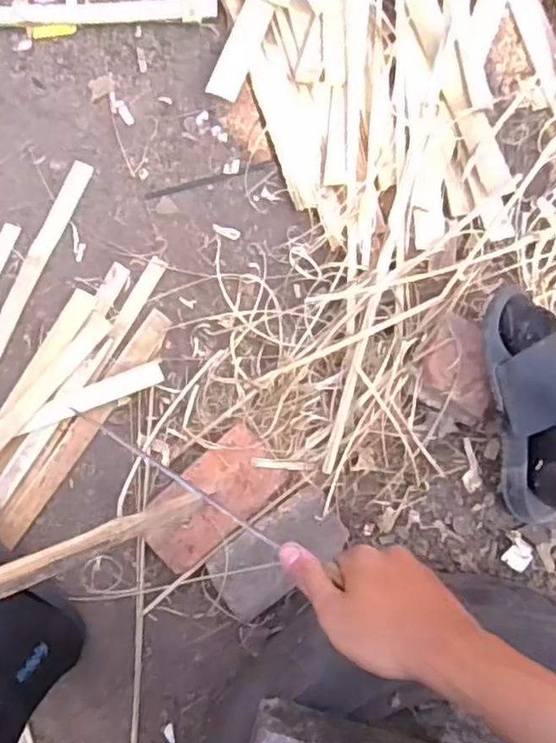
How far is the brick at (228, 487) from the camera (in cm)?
75.3
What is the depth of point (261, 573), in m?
0.720
